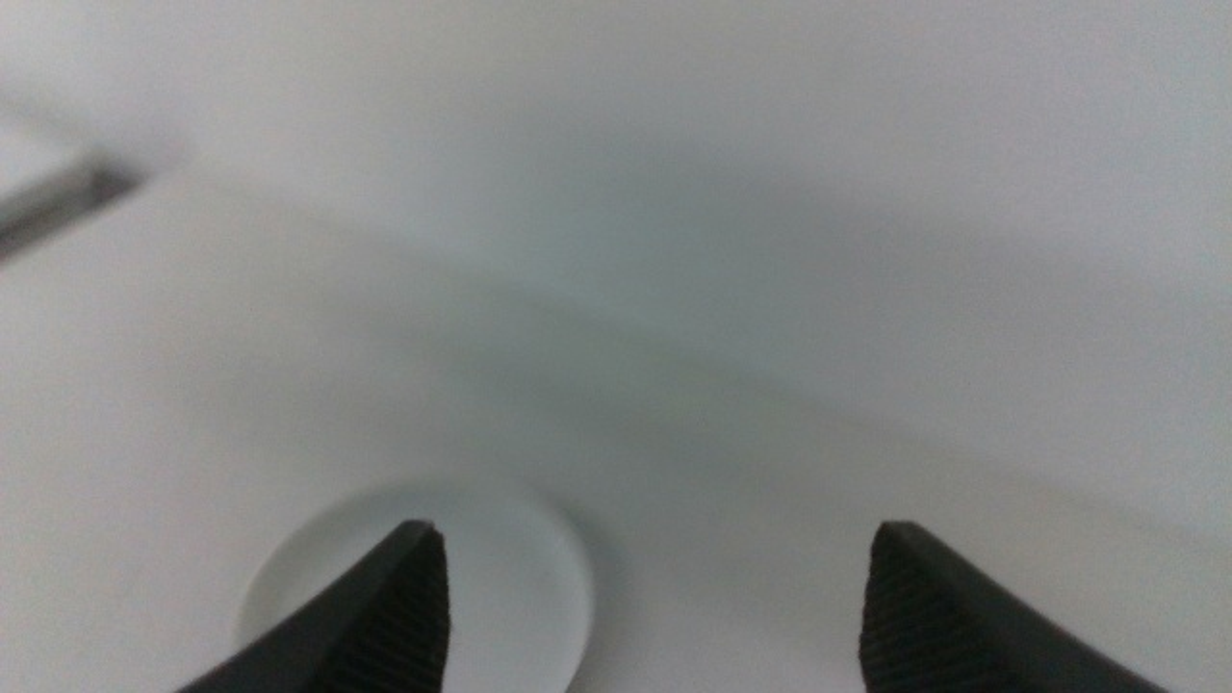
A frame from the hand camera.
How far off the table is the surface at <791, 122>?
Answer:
20.1 cm
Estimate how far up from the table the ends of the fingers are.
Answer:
33.8 cm
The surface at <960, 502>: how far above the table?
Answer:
0.0 cm
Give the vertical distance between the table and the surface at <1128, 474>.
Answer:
2.7 cm
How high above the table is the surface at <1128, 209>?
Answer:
20.1 cm
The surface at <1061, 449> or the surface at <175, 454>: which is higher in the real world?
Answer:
the surface at <1061, 449>
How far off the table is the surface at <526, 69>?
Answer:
19.1 cm
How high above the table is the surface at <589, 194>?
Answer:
10.6 cm
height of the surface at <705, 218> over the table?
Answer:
11.6 cm
